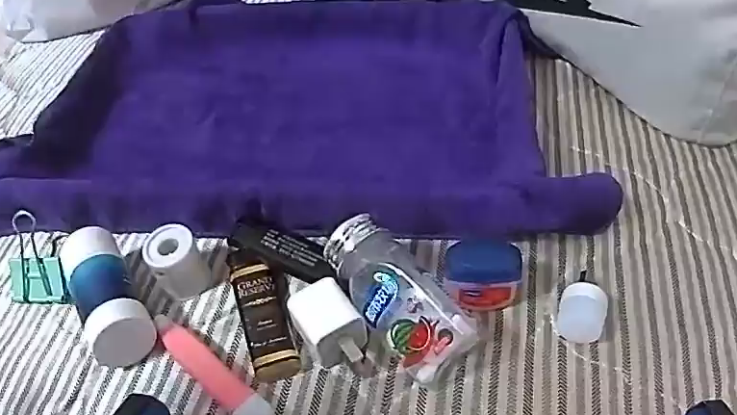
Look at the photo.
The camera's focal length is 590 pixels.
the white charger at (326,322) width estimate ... 27 millimeters
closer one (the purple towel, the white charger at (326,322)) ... The white charger
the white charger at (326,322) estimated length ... 44 millimeters
